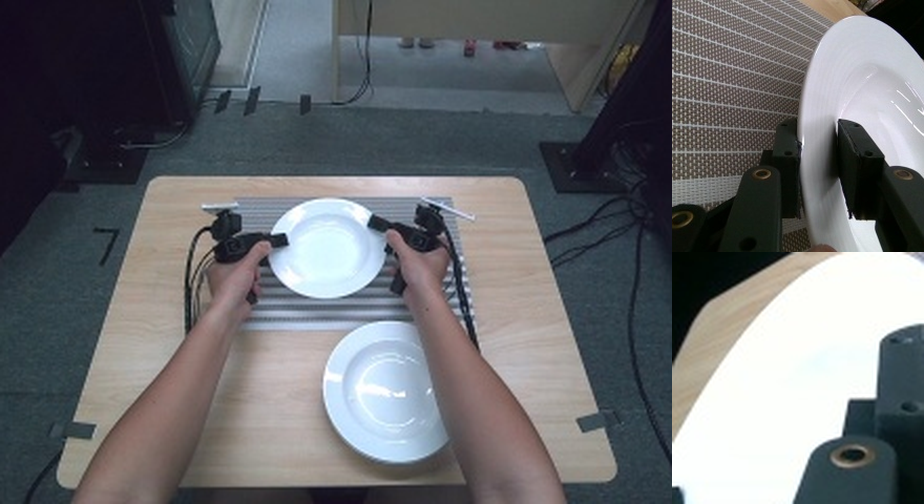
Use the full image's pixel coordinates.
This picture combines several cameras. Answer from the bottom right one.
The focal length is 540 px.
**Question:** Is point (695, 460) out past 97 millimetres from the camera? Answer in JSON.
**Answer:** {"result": true}

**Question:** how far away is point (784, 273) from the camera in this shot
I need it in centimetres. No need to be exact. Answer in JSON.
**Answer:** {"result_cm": 41}

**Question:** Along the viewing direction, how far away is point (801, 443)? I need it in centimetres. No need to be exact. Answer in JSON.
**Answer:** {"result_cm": 21}

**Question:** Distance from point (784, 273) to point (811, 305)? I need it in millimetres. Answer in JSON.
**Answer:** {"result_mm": 222}

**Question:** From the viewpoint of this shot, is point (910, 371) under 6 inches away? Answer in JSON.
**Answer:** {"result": true}

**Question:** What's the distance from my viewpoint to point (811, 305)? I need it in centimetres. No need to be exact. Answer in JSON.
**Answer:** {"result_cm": 19}

